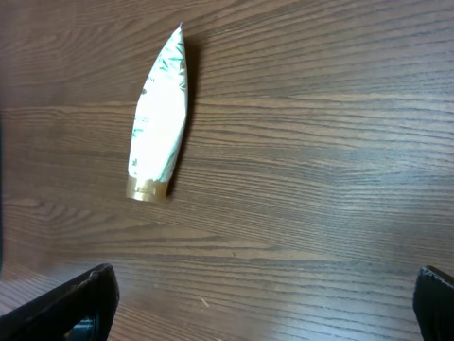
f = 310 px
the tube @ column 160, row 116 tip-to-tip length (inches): 7.9
